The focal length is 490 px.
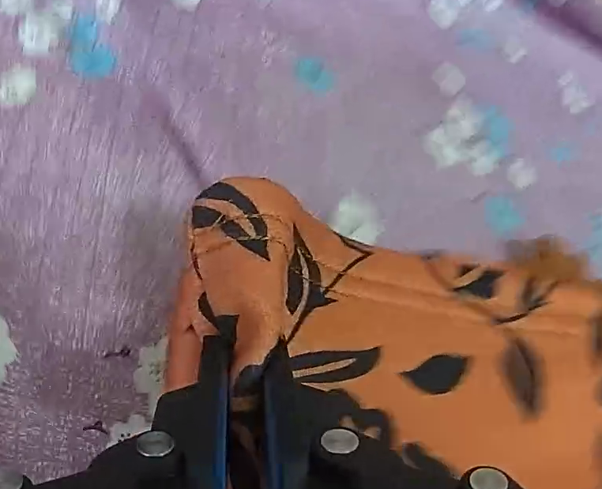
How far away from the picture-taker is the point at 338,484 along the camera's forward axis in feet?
0.245

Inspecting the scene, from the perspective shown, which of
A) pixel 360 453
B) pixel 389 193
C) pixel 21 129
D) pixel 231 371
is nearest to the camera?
pixel 360 453

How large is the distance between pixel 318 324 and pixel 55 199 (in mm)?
107

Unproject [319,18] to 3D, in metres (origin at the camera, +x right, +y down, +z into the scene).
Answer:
(0.015, -0.143, 0.286)

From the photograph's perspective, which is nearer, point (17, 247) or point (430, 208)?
point (17, 247)

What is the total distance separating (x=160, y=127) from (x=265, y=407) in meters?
0.144

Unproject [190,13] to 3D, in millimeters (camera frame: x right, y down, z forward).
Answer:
(-60, -130, 247)

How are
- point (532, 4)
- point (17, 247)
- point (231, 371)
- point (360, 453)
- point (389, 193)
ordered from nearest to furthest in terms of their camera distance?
point (360, 453) → point (231, 371) → point (17, 247) → point (389, 193) → point (532, 4)

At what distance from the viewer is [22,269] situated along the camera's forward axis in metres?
0.146

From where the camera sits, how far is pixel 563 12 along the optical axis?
1.395 ft

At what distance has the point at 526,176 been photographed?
0.289m

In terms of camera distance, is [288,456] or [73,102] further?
[73,102]

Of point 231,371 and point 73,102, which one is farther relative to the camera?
point 73,102

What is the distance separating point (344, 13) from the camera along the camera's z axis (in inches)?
11.74

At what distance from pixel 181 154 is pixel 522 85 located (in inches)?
11.43

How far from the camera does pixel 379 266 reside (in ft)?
0.506

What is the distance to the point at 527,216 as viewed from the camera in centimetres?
27.0

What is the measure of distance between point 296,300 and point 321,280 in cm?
1.0

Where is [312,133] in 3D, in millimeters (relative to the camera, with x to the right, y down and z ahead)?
(6, -54, 234)

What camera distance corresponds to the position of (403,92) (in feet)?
0.913

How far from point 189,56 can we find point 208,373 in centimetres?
18.1

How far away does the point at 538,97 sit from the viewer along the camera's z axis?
0.350m

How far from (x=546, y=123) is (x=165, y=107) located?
0.285 meters
